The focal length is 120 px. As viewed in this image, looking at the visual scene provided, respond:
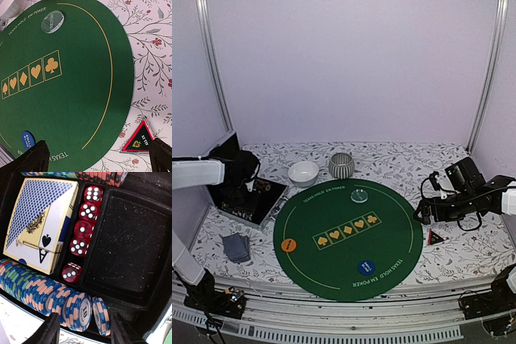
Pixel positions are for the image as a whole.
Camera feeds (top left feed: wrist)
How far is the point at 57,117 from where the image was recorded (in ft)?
0.734

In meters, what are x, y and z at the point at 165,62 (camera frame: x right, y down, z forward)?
(0.127, -0.039, 0.164)

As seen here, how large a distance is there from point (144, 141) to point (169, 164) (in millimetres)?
113

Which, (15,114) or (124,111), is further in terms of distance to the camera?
(15,114)

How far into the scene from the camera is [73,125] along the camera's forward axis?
8.26 inches

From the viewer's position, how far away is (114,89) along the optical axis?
191 mm

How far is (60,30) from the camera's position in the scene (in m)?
0.246

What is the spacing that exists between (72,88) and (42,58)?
4.02 inches

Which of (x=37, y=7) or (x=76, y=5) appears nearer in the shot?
(x=76, y=5)

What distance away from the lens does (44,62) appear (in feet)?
0.822

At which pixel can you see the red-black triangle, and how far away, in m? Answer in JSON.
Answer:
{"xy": [139, 139], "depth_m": 0.164}

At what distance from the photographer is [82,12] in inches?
9.12

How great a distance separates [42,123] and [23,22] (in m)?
0.298

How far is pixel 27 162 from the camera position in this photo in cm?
6.7

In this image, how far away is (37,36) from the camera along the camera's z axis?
0.893 feet

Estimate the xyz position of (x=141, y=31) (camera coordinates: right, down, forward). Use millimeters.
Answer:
(94, -96, 184)

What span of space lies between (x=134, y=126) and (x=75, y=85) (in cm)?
12.2
